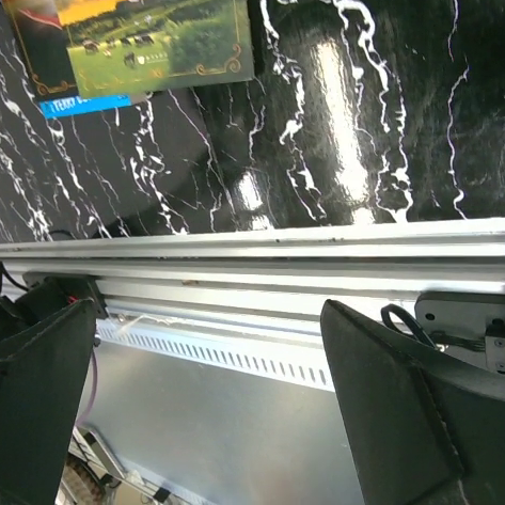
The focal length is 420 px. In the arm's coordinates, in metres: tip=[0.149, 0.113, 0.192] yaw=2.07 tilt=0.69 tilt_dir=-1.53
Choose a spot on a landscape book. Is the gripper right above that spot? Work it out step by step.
Landscape book: at (135, 43)
Where the gripper would land: (375, 157)
Error right in the image ≈ -0.173 m
Error up in the image ≈ 0.060 m
Image right, in the arm's axes = (cos(yaw), sin(yaw)) = (cos(2.07), sin(2.07)) = (-0.479, 0.878)
Image up, in the arm's axes = (-sin(yaw), cos(yaw)) = (-0.878, -0.479)
Move = error right × image right + error up × image up = -0.173 × (-0.479, 0.878) + 0.060 × (-0.878, -0.479) = (0.030, -0.181) m
Goal = tip + move = (0.149, 0.113) + (0.030, -0.181) = (0.179, -0.068) m
Distance to move = √(0.030² + (-0.181)²) = 0.183 m
Lined up (within 0.02 m)? 0.183 ≥ 0.02, so no
